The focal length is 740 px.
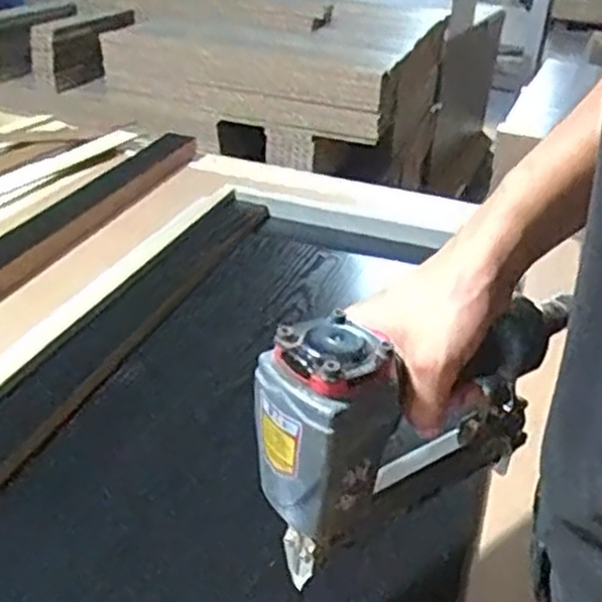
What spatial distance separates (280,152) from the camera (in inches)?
62.13

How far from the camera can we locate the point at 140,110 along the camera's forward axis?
1.426 m

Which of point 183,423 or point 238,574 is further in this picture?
point 183,423

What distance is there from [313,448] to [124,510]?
0.945 ft

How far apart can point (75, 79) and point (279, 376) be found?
1.407 metres

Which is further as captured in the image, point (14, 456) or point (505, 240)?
point (14, 456)

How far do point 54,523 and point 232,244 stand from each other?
441 mm

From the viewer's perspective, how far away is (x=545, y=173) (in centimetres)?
41.1

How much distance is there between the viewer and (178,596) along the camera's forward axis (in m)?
0.530

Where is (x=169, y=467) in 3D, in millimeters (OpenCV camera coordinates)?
(-110, 140, 634)

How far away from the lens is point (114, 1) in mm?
1713

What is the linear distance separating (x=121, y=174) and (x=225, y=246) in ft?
0.851

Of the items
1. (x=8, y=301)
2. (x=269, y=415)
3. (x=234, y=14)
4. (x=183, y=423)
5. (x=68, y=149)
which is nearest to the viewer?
(x=269, y=415)

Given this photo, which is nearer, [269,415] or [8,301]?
[269,415]

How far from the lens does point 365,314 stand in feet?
1.375

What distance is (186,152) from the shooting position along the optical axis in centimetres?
118.3

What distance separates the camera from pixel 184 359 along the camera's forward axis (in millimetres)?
739

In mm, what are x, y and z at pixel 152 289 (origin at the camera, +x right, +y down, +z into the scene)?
(-162, -12, 818)

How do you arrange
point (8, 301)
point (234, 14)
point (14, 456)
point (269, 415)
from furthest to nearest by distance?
point (234, 14), point (8, 301), point (14, 456), point (269, 415)

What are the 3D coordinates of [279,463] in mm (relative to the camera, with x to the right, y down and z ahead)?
(-11, 83, 382)

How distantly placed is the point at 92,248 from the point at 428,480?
2.018 ft

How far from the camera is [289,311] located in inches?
32.75

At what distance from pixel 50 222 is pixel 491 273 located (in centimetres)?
69.1
